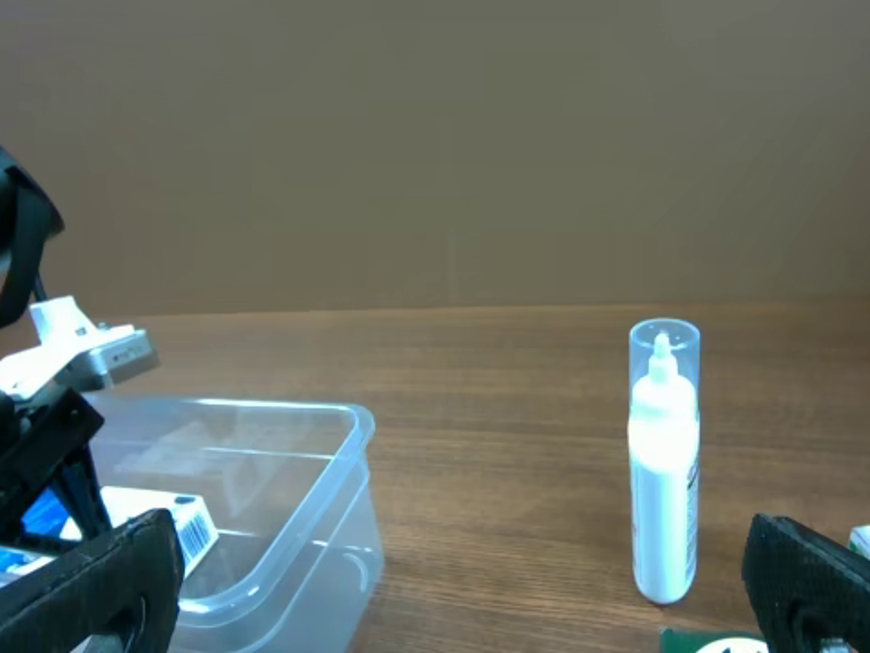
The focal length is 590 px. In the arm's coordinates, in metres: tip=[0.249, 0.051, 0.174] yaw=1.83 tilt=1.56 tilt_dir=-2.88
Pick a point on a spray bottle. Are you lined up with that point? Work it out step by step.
Spray bottle: at (662, 338)
Going straight down, the gripper lands: below the picture
Offset right in the picture: about 0.071 m
Offset up in the picture: about 0.154 m
Picture right, in the arm's axes = (cos(yaw), sin(yaw)) = (cos(1.83), sin(1.83)) = (-0.256, 0.967)
Picture up, in the arm's axes = (-sin(yaw), cos(yaw)) = (-0.967, -0.256)
Move = offset right * picture right + offset up * picture up = 0.071 * (-0.256, 0.967) + 0.154 * (-0.967, -0.256) = (-0.167, 0.029) m
New position = tip + move = (0.249, 0.051) + (-0.167, 0.029) = (0.082, 0.080) m
Distance to move = sqrt((-0.167)^2 + 0.029^2) = 0.169 m
Lined up (within 0.02 m)? 0.169 >= 0.02, so no
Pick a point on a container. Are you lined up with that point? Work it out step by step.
Container: at (269, 456)
Going straight down, the gripper lands: below the picture
Offset right in the picture: about -0.140 m
Offset up in the picture: about 0.203 m
Picture right, in the arm's axes = (cos(yaw), sin(yaw)) = (cos(1.83), sin(1.83)) = (-0.256, 0.967)
Picture up, in the arm's axes = (-sin(yaw), cos(yaw)) = (-0.967, -0.256)
Move = offset right * picture right + offset up * picture up = -0.140 * (-0.256, 0.967) + 0.203 * (-0.967, -0.256) = (-0.160, -0.187) m
New position = tip + move = (0.249, 0.051) + (-0.160, -0.187) = (0.089, -0.136) m
Distance to move = sqrt((-0.160)^2 + (-0.187)^2) = 0.246 m
Lined up (within 0.02 m)? 0.246 >= 0.02, so no
